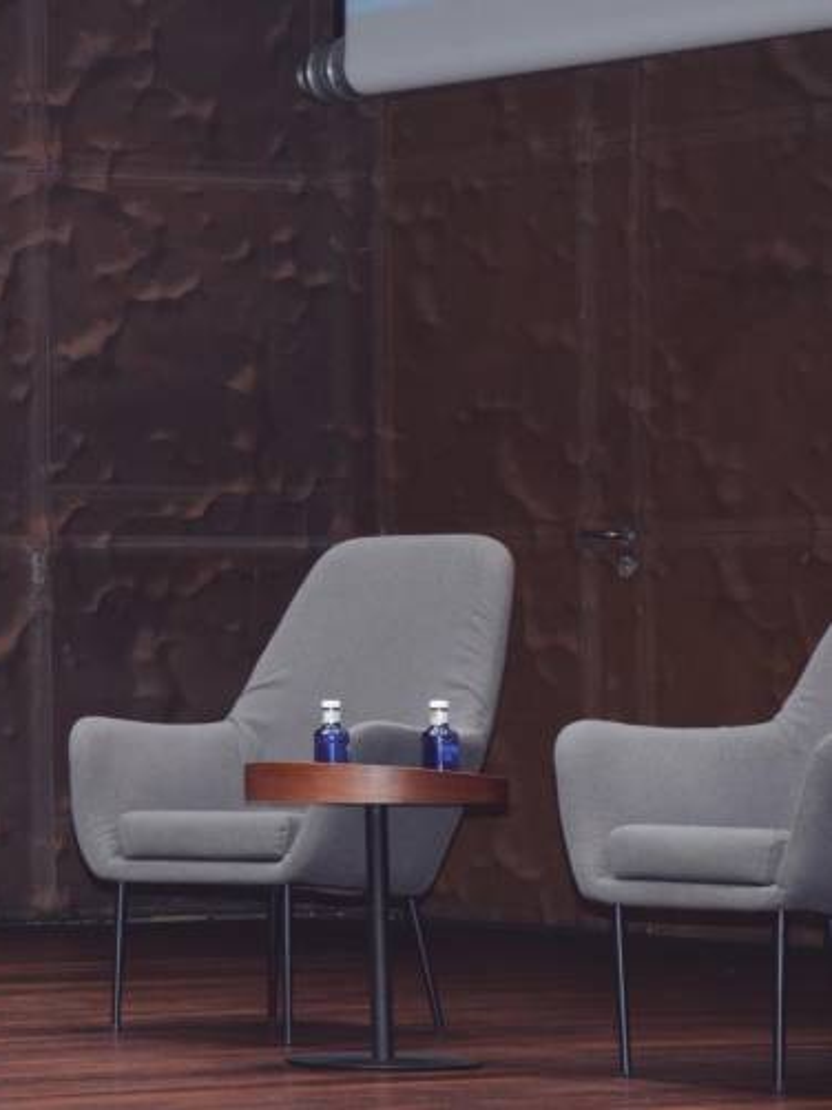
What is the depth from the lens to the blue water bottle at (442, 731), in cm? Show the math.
Edge pixels: (441, 699), (442, 771)
True size across the line of sight ≈ 13.0 cm
Apparent size = √((442 - 441)² + (771 - 699)²) = 72 px
Focal length ≈ 5740 px
Distance = focal length × true size / apparent size = 5740 × 13.0 / 72 = 1036.4 cm
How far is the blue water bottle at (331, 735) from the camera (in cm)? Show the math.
Edge pixels: (331, 698), (331, 764)
True size across the line of sight ≈ 11.8 cm
Apparent size = 764 - 698 = 66 px
Distance = focal length × true size / apparent size = 5740 × 11.8 / 66 = 1026.2 cm
